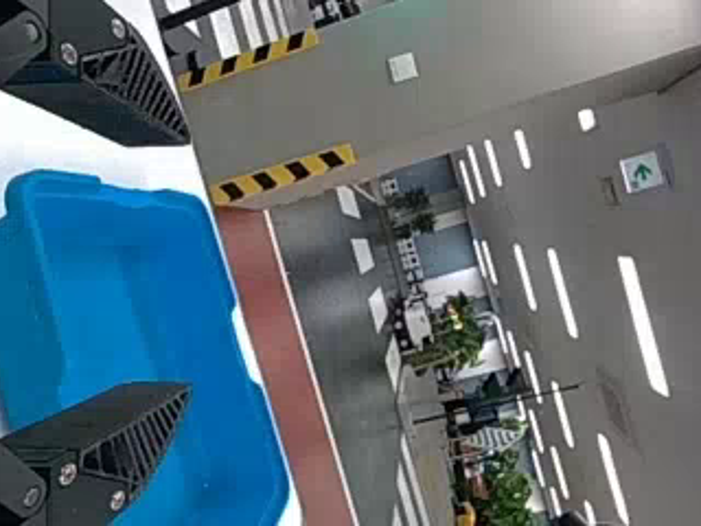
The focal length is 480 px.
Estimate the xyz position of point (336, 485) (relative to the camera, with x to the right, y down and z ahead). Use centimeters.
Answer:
(-10.0, 156.4, 334.3)

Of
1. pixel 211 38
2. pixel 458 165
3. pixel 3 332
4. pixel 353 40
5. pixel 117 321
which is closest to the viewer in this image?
pixel 3 332

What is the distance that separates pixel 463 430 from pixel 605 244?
236.38 inches

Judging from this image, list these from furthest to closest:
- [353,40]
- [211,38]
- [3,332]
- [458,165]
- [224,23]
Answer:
[458,165] > [224,23] > [211,38] > [353,40] > [3,332]

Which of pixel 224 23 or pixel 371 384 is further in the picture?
pixel 371 384

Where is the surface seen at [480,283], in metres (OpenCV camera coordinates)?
(2.463, 0.392, 8.966)

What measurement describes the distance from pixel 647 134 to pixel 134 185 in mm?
3620

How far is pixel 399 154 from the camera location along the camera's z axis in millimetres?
2696

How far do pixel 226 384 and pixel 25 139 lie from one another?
0.925 feet

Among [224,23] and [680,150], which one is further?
[224,23]

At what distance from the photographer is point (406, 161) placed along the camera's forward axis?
3.00m

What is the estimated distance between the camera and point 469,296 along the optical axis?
9052 millimetres

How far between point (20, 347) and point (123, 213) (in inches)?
5.80

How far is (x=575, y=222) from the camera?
5283 mm

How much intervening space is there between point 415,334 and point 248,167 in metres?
6.70

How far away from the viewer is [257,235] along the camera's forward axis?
3204 mm

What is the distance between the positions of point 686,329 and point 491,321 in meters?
5.44

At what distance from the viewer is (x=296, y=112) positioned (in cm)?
248.3

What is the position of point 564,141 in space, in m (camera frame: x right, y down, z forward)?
(2.196, -1.253, 4.836)

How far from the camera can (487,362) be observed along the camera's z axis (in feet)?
29.18

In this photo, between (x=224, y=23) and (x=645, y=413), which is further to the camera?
(x=645, y=413)

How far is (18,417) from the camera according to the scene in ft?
0.92

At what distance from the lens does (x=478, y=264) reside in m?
8.95
